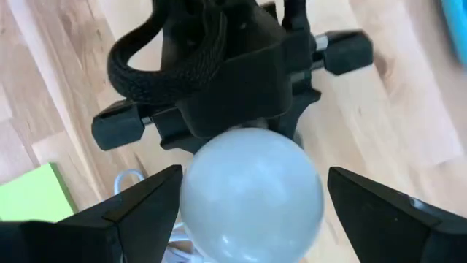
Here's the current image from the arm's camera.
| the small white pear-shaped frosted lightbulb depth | 3 inches. |
